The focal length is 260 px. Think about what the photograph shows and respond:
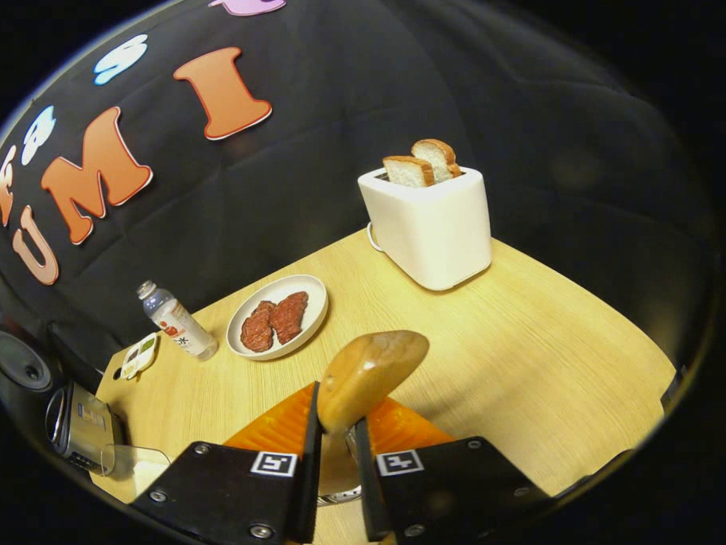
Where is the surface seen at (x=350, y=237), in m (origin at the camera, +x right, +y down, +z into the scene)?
(-0.030, -0.096, 0.610)

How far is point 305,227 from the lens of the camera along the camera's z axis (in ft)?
2.020

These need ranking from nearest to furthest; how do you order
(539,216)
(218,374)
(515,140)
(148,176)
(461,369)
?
(461,369) < (218,374) < (148,176) < (515,140) < (539,216)

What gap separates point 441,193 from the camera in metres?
0.258

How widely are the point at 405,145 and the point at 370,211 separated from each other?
31.3 cm

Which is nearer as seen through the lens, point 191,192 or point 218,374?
point 218,374

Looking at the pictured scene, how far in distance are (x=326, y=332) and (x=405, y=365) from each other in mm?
290

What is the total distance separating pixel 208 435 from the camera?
238 mm

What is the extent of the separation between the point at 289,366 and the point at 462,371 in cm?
23.0

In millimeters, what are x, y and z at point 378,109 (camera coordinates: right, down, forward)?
(52, -460, 513)

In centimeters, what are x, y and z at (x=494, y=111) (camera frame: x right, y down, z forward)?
(34.0, -44.1, 44.2)

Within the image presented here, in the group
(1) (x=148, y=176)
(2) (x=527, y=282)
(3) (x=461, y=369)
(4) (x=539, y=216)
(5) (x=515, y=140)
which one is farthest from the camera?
(4) (x=539, y=216)

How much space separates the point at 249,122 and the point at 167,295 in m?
0.456

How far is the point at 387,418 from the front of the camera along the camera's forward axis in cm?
10.5

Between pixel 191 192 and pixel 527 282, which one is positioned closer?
pixel 527 282

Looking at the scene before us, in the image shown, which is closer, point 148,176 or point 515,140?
point 148,176

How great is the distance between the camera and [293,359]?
1.101 ft

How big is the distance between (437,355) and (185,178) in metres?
0.631

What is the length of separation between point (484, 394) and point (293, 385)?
23.3 centimetres

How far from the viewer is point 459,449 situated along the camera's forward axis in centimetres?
6.7

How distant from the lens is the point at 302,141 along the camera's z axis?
0.505 metres

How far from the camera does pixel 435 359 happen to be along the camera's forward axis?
0.865ft

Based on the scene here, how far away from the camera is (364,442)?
3.32 inches
